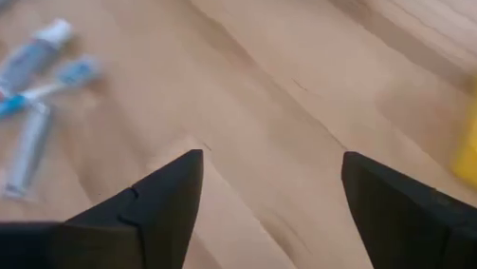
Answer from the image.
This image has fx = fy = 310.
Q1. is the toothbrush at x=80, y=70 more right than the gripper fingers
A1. no

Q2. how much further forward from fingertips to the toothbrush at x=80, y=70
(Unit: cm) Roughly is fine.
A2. 19 centimeters or so.

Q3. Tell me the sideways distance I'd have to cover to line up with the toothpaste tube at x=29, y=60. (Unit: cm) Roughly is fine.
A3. Something like 22 centimeters left.

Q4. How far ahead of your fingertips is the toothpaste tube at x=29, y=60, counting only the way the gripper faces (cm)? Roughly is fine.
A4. Looks like 20 centimeters.

